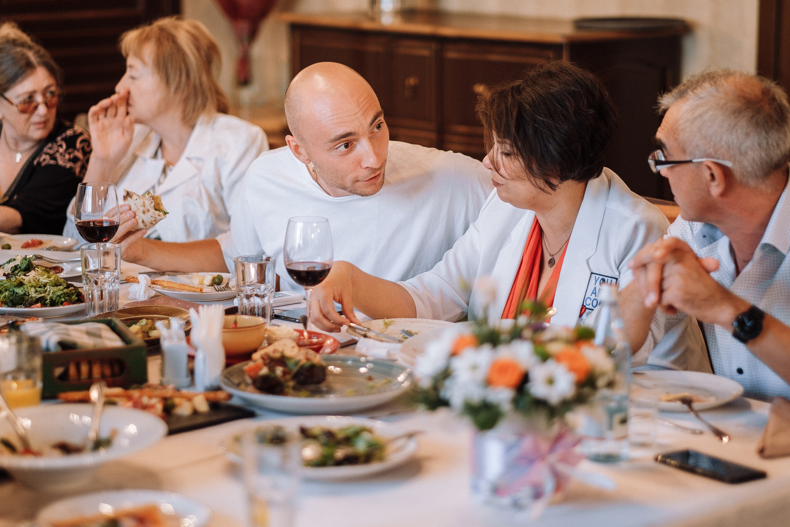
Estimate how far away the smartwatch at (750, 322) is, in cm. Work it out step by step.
Edge pixels: (759, 308), (737, 339)
Actual span ≈ 6.0 cm
Span in the image = sqrt((759 - 737)^2 + (339 - 308)^2) = 38 px
Focal length ≈ 1840 px
Depth = focal length * actual span / span in the image = 1840 * 6.0 / 38 = 290.5 cm
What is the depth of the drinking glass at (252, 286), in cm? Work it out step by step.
Edge pixels: (264, 255), (266, 326)
Actual span ≈ 12.9 cm
Span in the image = sqrt((266 - 264)^2 + (326 - 255)^2) = 71 px
Depth = focal length * actual span / span in the image = 1840 * 12.9 / 71 = 334.3 cm
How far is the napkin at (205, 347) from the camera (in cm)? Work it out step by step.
Edge pixels: (206, 305), (209, 389)
Actual span ≈ 13.8 cm
Span in the image = sqrt((209 - 206)^2 + (389 - 305)^2) = 84 px
Depth = focal length * actual span / span in the image = 1840 * 13.8 / 84 = 302.3 cm
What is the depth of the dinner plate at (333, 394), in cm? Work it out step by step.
Edge pixels: (221, 381), (413, 381)
Actual span ≈ 29.8 cm
Span in the image = 413 - 221 = 192 px
Depth = focal length * actual span / span in the image = 1840 * 29.8 / 192 = 285.6 cm
